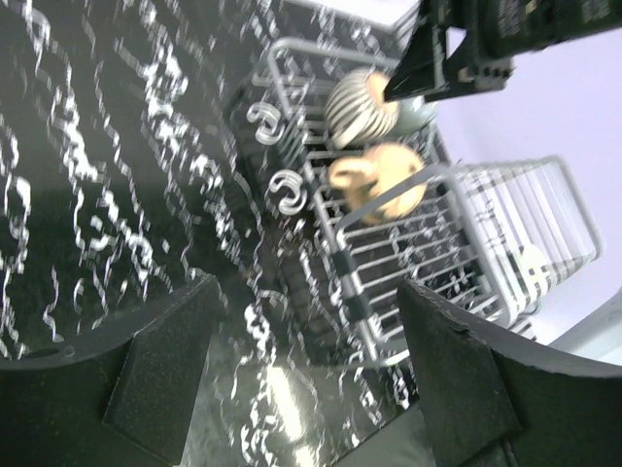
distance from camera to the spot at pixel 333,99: 0.53 m.
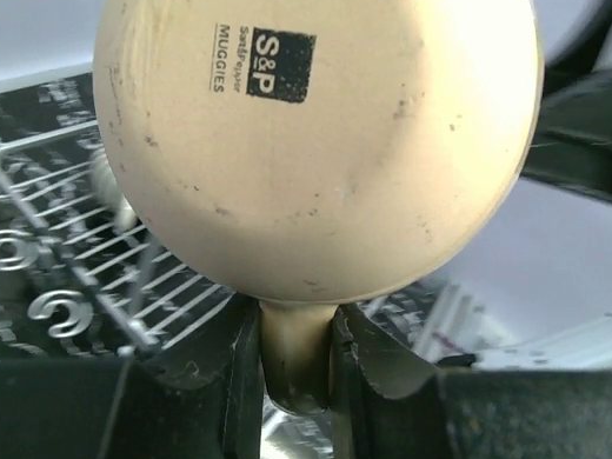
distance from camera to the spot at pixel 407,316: 0.76 m.
